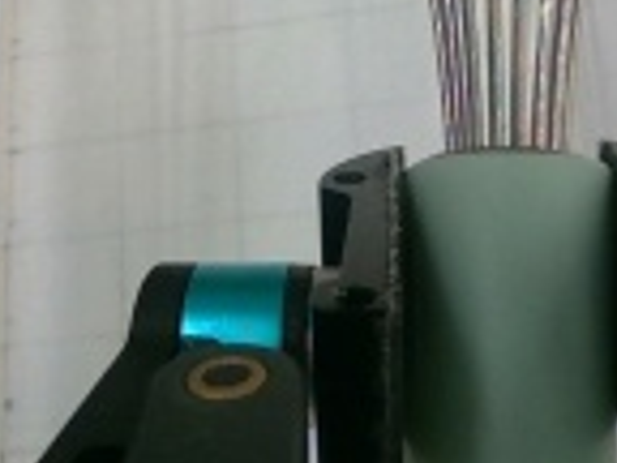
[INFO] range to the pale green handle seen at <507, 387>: 8.3 cm
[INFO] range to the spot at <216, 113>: 18.6 cm
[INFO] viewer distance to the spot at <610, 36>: 17.2 cm
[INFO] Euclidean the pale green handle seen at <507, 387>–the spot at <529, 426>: 0.4 cm
